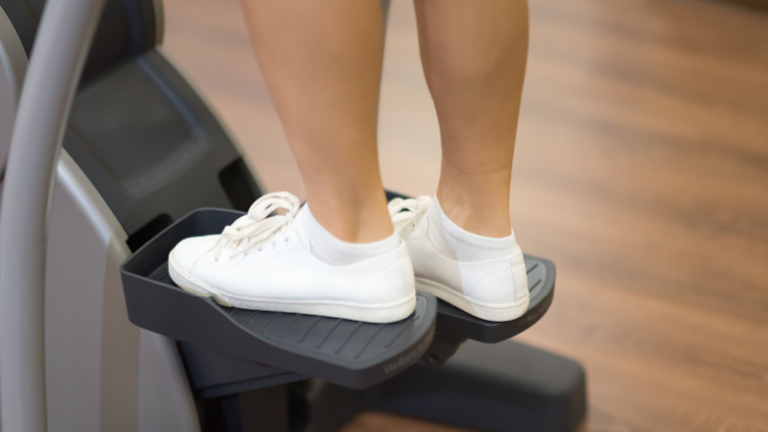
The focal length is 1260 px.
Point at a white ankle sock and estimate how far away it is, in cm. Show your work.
Location: (339, 246)
Opposite edges: (294, 223), (393, 249)
Size in pixels = √((393 − 294)² + (249 − 223)²) = 102 px
Physical size ≈ 9.8 cm
Depth = focal length × physical size / size in pixels = 1260 × 9.8 / 102 = 121.1 cm
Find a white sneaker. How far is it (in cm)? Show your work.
Location: (291, 269)
Opposite edges: (174, 249), (414, 293)
Size in pixels = √((414 − 174)² + (293 − 249)²) = 244 px
Physical size ≈ 24.3 cm
Depth = focal length × physical size / size in pixels = 1260 × 24.3 / 244 = 125.5 cm
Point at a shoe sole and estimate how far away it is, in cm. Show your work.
Location: (297, 305)
Opposite edges: (172, 278), (408, 315)
Size in pixels = √((408 − 172)² + (315 − 278)²) = 239 px
Physical size ≈ 23.7 cm
Depth = focal length × physical size / size in pixels = 1260 × 23.7 / 239 = 124.9 cm
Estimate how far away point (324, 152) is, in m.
1.153
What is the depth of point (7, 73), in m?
1.378
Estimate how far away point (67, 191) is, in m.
1.391
